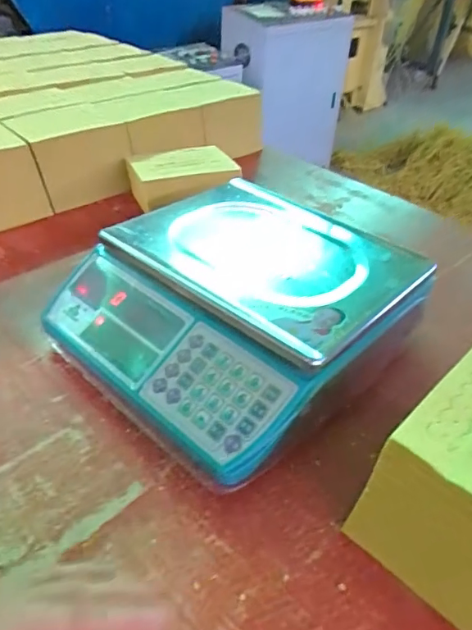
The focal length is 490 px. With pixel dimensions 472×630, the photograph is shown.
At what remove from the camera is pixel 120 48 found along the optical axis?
1185mm

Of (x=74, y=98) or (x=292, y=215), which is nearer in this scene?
(x=292, y=215)

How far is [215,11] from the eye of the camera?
2.504 metres

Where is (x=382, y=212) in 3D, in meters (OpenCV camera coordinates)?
(0.261, -0.182, 0.884)

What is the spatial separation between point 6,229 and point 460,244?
2.332 ft

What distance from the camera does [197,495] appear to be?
411mm

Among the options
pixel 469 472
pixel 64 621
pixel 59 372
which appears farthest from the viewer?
pixel 59 372

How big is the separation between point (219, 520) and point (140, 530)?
62 millimetres

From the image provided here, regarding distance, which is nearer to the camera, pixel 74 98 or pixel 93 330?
pixel 93 330

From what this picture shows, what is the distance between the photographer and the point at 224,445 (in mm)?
402

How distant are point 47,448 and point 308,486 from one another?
0.761ft

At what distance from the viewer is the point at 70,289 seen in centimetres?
53.2

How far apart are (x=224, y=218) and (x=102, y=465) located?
0.330 meters

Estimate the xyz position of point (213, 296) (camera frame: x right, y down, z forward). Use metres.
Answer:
(-0.021, -0.017, 0.460)

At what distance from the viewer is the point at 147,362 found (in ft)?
1.509

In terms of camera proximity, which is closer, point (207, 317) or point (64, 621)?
point (64, 621)

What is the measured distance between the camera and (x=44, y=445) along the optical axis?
44.3 cm

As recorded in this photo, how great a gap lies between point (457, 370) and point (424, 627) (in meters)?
0.182

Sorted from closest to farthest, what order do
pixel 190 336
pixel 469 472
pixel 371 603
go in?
pixel 469 472 < pixel 371 603 < pixel 190 336

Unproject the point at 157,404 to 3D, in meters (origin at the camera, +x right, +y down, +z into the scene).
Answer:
(-0.069, 0.080, 0.439)

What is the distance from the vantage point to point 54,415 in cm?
47.1

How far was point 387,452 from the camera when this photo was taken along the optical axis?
0.337 m

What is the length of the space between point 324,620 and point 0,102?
0.883m
